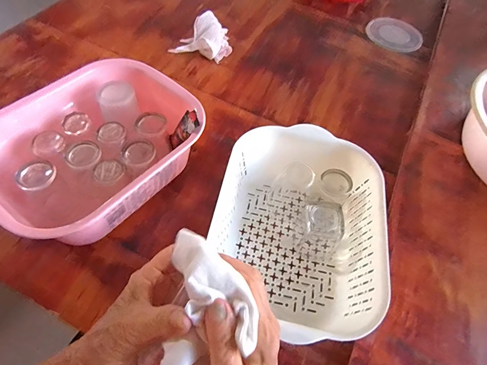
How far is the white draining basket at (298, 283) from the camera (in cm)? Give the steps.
Opposite edges: (300, 123), (298, 345)
True size ≈ 31.7 cm
Size in pixels = √((300 − 298)² + (345 − 123)²) = 222 px
Focal length ≈ 310 px
Depth = focal length × true size ÷ size in pixels = 310 × 31.7 ÷ 222 = 44.3 cm
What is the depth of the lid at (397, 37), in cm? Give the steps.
Opposite edges: (366, 25), (422, 44)
True size ≈ 15.8 cm
Size in pixels = √((422 − 366)² + (44 − 25)²) = 59 px
Depth = focal length × true size ÷ size in pixels = 310 × 15.8 ÷ 59 = 83.0 cm
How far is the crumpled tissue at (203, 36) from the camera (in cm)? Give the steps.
Opposite edges: (210, 10), (173, 53)
True size ≈ 13.1 cm
Size in pixels = √((210 − 173)² + (53 − 10)²) = 57 px
Depth = focal length × true size ÷ size in pixels = 310 × 13.1 ÷ 57 = 71.2 cm
